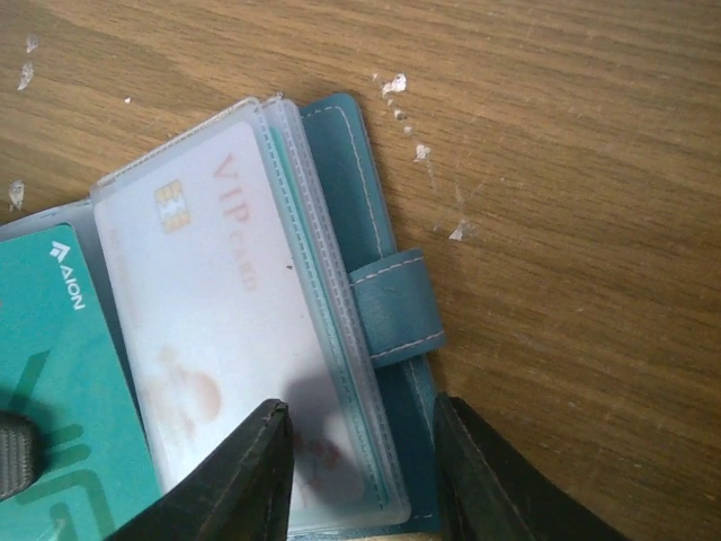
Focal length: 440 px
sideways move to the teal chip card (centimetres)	left 8
